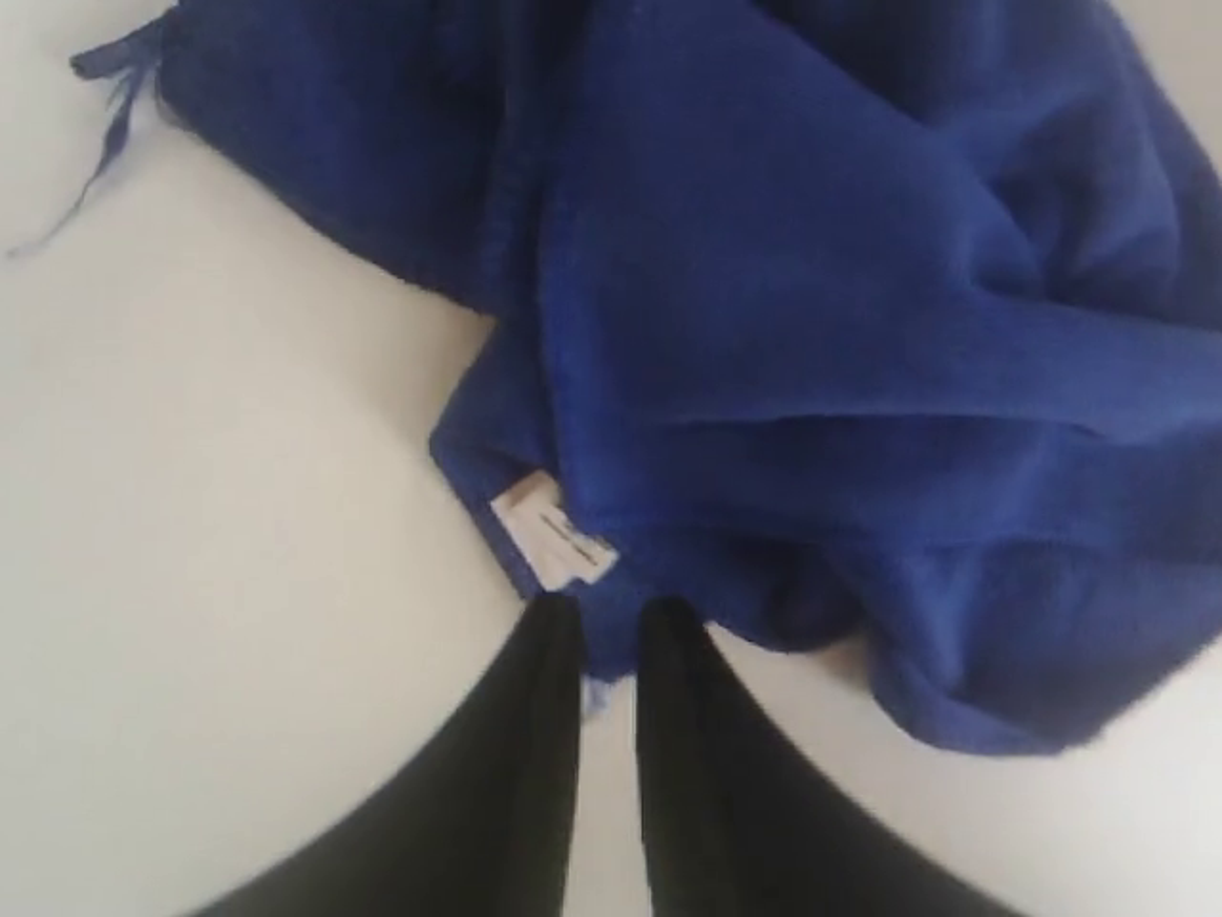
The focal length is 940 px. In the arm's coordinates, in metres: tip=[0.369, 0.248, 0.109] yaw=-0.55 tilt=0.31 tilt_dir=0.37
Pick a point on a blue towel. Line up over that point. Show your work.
Blue towel: at (820, 287)
Where the gripper would land: (521, 512)
Offset right in the image ≈ 0.045 m
Offset up in the image ≈ 0.050 m
Image right, in the arm's axes = (cos(yaw), sin(yaw)) = (cos(-0.55), sin(-0.55)) = (0.853, -0.523)
Image up, in the arm's axes = (-sin(yaw), cos(yaw)) = (0.523, 0.853)
Move = offset right × image right + offset up × image up = 0.045 × (0.853, -0.523) + 0.050 × (0.523, 0.853) = (0.065, 0.019) m
New position = tip + move = (0.369, 0.248) + (0.065, 0.019) = (0.434, 0.267) m
Distance to move = √(0.065² + 0.019²) = 0.068 m
Lined up before the move (within 0.02 m)? 0.068 ≥ 0.02, so no
